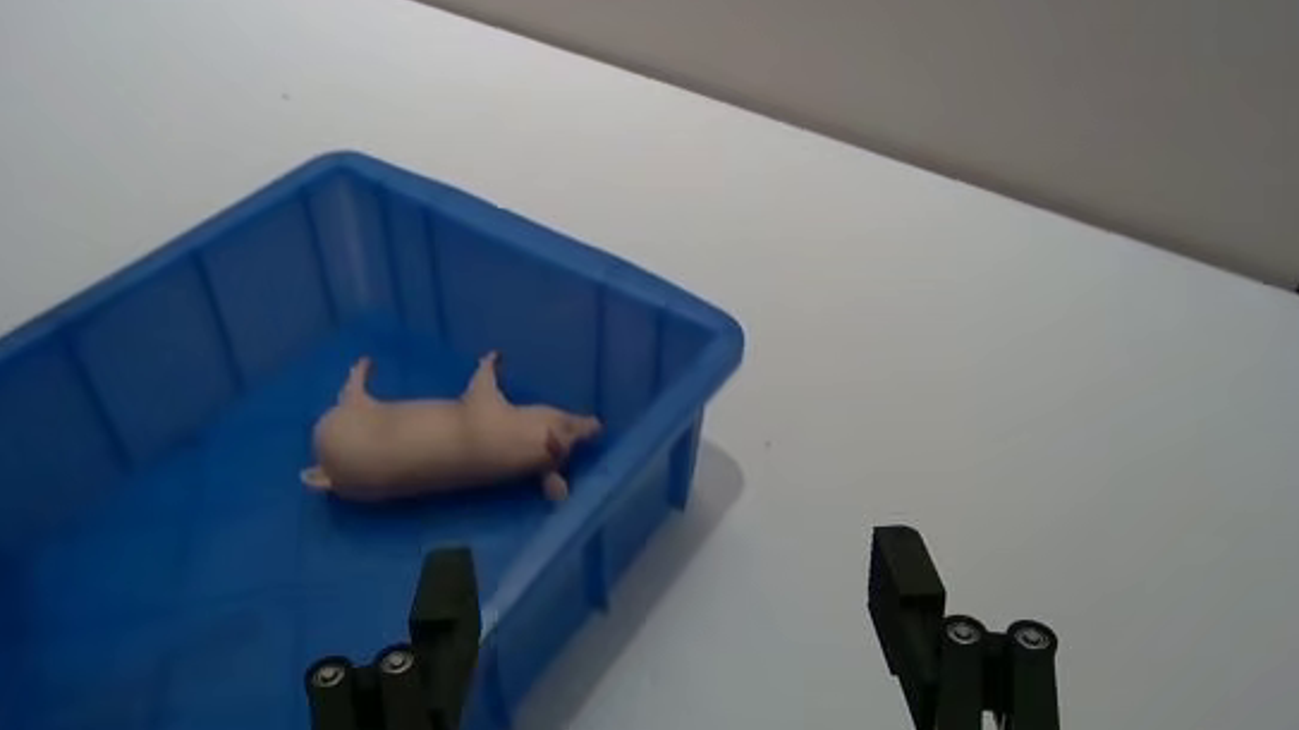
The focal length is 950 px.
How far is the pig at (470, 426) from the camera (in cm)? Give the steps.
Physical size: about 9.4 cm
Opposite edges: (316, 426), (599, 426)
Size in pixels = 599 - 316 = 283 px
Depth = focal length * physical size / size in pixels = 950 * 9.4 / 283 = 31.6 cm
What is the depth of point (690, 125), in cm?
51.9
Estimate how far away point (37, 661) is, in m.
0.270
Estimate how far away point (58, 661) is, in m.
0.271
